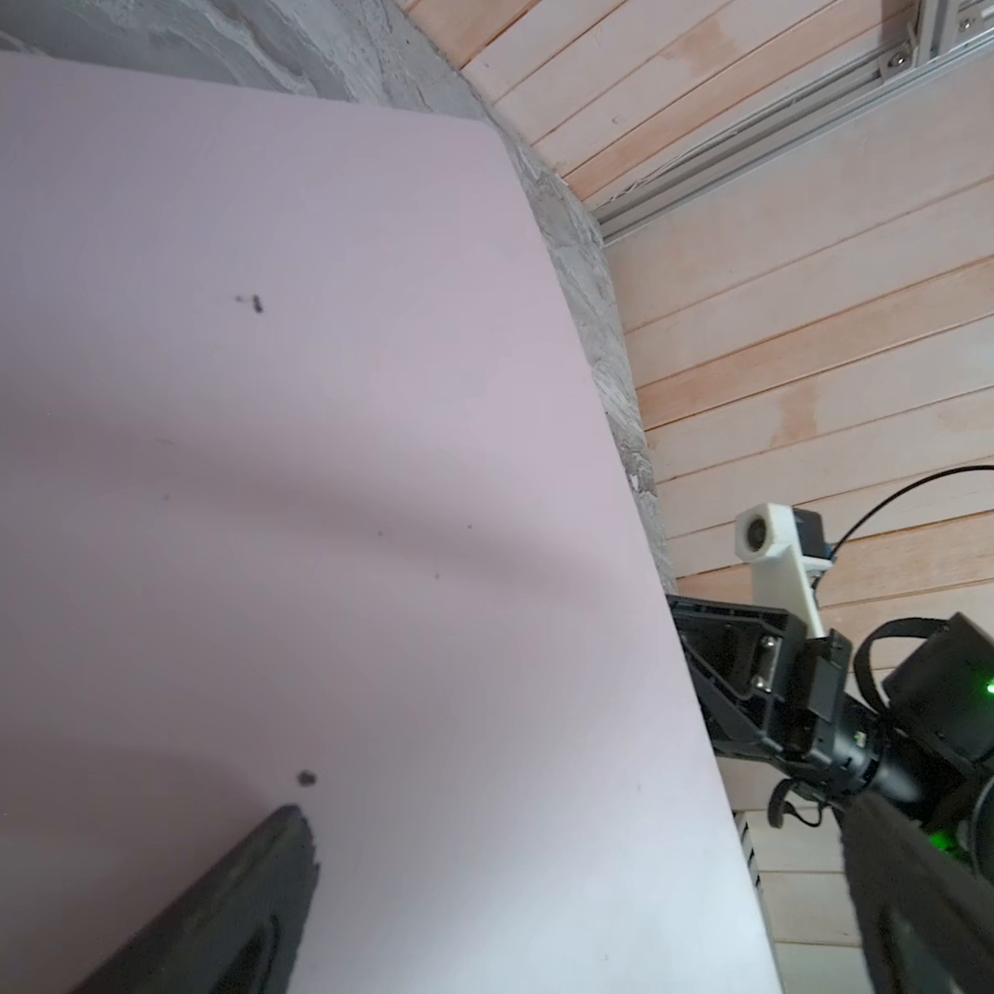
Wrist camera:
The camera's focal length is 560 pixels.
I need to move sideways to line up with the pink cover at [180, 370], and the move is 8 cm left.
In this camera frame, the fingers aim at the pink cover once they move up.
